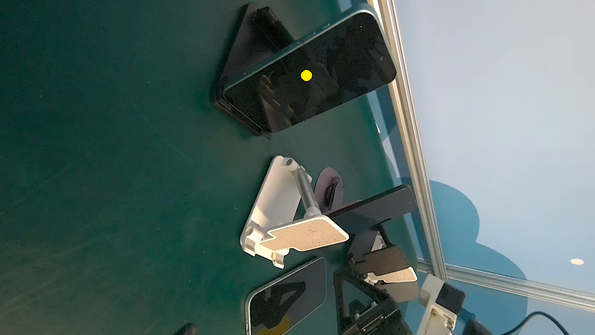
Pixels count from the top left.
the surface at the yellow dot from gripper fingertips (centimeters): 18.0
